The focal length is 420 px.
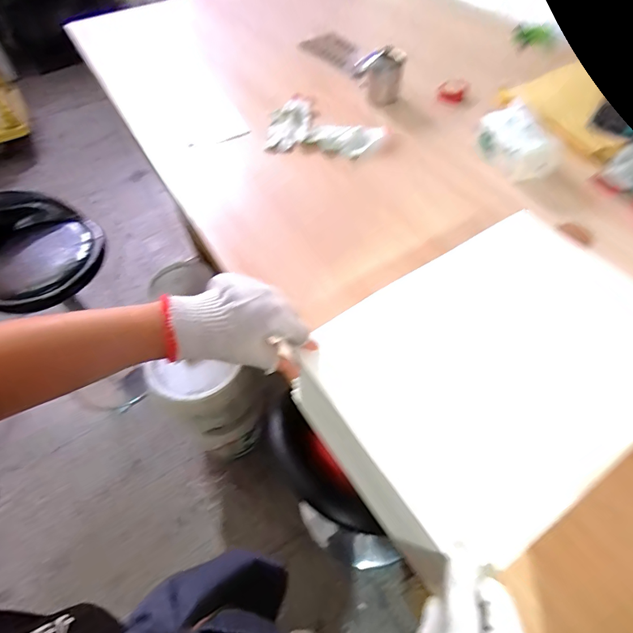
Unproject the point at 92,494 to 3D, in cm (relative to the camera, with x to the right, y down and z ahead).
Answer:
(-70.8, 56.3, 131.7)

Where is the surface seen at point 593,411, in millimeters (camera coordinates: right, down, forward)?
(280, 96, 421)

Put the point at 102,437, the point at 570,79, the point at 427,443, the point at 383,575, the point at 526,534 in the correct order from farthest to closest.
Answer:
the point at 102,437, the point at 383,575, the point at 570,79, the point at 427,443, the point at 526,534

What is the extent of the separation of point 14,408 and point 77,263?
896 mm

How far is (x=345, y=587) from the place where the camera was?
1.158 metres

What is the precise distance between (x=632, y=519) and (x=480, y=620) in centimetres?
40.2

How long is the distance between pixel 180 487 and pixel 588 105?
4.907ft

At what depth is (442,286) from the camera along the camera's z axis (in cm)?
50.4

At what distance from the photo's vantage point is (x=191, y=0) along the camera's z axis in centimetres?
157.4

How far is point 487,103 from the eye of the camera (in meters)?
1.013

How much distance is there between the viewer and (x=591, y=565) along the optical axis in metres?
0.559

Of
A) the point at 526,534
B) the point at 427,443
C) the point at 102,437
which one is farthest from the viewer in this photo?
the point at 102,437

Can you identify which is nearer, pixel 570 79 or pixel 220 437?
pixel 570 79

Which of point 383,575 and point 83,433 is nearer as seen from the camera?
point 383,575

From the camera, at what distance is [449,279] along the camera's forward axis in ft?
1.664

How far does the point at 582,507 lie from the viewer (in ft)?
1.964

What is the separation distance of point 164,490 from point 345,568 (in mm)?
601

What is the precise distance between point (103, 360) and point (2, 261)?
1.035 metres

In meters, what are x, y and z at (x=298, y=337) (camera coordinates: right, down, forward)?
(-0.018, 0.021, 0.414)

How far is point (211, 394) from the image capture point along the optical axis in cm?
100.5

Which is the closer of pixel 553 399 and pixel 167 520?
pixel 553 399

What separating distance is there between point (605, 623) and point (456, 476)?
33.1 centimetres

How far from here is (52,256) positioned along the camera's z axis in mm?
1136
